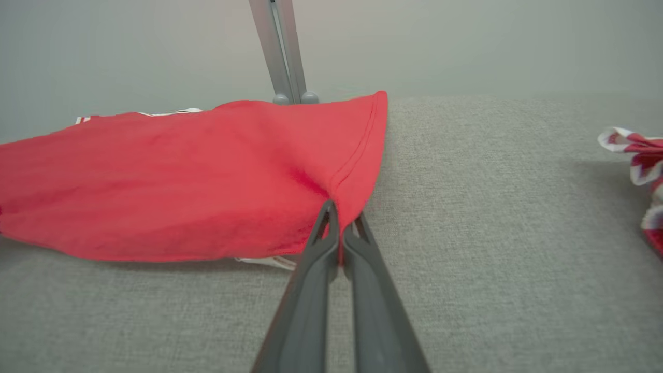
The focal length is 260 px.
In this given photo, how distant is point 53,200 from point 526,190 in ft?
1.15

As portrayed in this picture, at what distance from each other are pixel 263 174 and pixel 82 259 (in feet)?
0.46

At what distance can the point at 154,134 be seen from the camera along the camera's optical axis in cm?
21.6

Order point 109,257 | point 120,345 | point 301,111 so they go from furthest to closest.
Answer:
point 301,111 > point 109,257 > point 120,345

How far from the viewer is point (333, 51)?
520 mm

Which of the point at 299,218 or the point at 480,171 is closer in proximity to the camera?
the point at 299,218

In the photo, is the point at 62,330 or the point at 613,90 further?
the point at 613,90

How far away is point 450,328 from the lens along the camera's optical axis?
0.13 m

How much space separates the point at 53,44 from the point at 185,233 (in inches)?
28.30

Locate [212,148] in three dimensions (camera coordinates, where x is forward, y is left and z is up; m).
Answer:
(0.201, 0.094, 0.029)

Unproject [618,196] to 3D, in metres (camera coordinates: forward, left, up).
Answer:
(0.173, -0.205, -0.007)

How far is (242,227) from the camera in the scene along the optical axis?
154mm

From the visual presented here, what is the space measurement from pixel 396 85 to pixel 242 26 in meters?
0.34

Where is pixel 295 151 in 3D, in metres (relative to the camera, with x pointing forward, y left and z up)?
(0.179, 0.025, 0.024)

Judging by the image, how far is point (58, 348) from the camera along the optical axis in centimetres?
13.3

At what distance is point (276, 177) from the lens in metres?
0.18

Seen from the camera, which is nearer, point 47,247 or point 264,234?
point 264,234

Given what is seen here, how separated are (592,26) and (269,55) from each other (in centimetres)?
63.2

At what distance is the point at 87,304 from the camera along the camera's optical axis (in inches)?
5.88

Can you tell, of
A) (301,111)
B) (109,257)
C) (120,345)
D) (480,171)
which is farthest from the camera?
(301,111)

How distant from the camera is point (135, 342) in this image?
0.437 feet

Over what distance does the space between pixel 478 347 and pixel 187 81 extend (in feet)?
2.25

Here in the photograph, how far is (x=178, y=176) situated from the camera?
0.19m
